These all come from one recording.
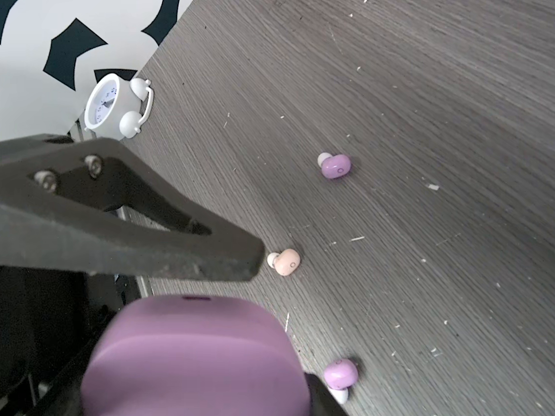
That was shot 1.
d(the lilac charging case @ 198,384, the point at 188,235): 34 millimeters
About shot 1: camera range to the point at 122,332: 75 millimeters
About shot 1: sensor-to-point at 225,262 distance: 82 millimeters
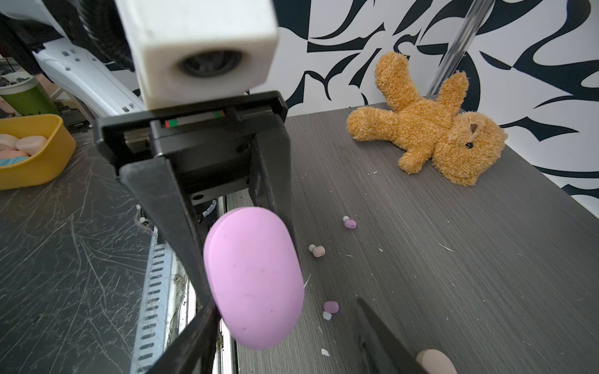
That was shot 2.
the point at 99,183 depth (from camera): 447 millimeters
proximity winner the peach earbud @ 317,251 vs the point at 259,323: The point at 259,323
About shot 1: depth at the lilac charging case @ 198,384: 78 millimeters
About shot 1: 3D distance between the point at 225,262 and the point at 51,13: 549 millimeters
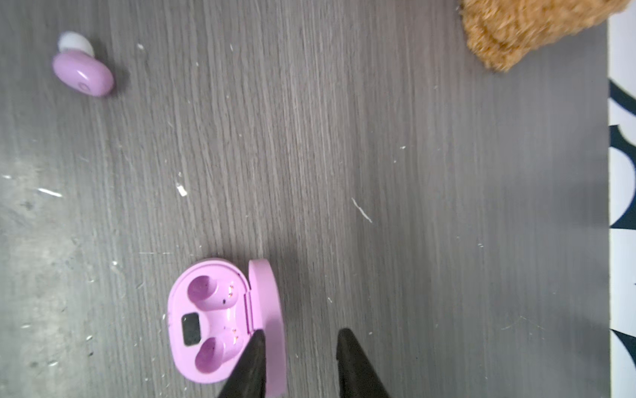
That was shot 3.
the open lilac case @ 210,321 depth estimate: 122 millimeters
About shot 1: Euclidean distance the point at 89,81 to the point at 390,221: 527 millimeters
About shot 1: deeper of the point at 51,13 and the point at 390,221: The point at 51,13
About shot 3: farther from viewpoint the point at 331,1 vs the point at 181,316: The point at 331,1
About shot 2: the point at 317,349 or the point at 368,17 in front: The point at 317,349
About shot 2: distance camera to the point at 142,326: 296 millimeters
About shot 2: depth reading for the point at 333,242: 379 millimeters
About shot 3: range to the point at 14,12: 109 millimeters
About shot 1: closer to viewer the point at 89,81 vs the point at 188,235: The point at 188,235
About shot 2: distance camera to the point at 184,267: 98 millimeters
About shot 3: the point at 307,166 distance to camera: 165 millimeters
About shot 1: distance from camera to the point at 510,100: 254 millimeters
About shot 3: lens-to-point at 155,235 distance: 132 millimeters
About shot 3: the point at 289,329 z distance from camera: 163 millimeters
